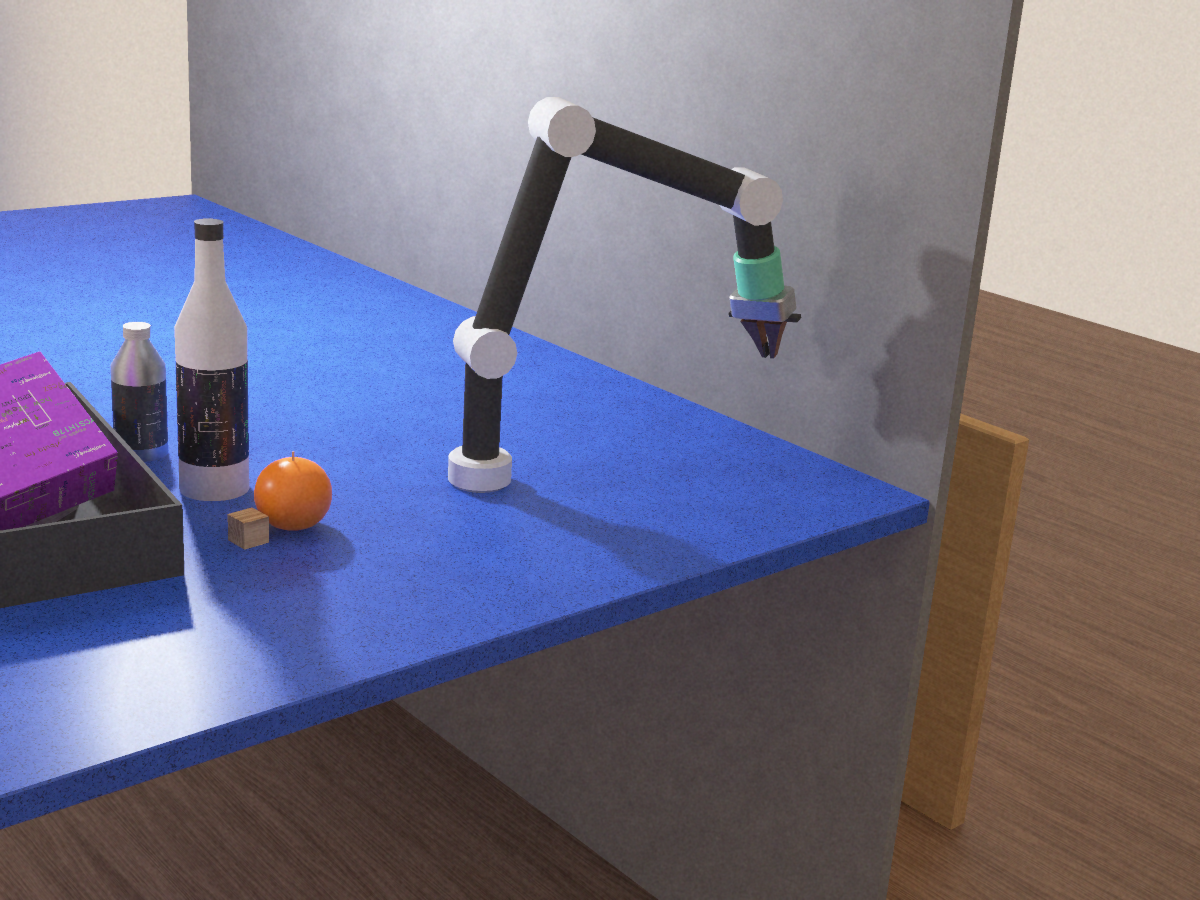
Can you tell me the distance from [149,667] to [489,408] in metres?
0.537

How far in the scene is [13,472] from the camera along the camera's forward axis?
1.536 m

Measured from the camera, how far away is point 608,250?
2.239 m

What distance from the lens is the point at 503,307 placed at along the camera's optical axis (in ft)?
5.747

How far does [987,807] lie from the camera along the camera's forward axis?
2726mm

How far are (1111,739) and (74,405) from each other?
2.099m

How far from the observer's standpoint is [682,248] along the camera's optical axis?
212.3cm

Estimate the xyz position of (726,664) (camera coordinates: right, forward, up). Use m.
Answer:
(0.175, 2.207, -0.297)

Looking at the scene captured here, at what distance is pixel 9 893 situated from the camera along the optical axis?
2.337 metres

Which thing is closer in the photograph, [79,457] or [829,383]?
[79,457]

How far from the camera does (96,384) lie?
2070mm

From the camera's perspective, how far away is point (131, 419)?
181.0 centimetres

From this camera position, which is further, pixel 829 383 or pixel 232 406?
pixel 829 383

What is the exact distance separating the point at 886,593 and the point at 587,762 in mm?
731

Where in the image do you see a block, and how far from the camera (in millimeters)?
(248, 528), 1621 millimeters

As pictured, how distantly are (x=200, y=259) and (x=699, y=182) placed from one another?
1.808 ft

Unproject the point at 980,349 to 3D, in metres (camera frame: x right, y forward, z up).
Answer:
(1.285, 5.378, 0.339)
